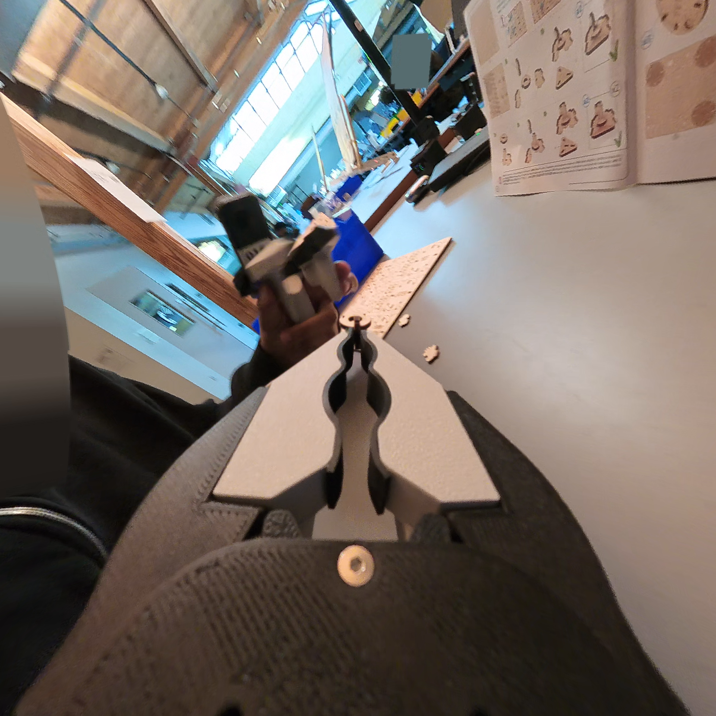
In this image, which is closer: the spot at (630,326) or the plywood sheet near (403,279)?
The spot at (630,326), by the look of it.
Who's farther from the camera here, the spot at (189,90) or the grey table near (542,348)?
The spot at (189,90) is further away.
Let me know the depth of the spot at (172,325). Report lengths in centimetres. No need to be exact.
It's about 456 centimetres away.
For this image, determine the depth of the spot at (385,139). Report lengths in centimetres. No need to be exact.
It's 418 centimetres away.
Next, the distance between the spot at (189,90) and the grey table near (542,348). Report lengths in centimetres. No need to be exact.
I'd say 679 centimetres.
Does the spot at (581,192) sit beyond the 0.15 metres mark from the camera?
yes
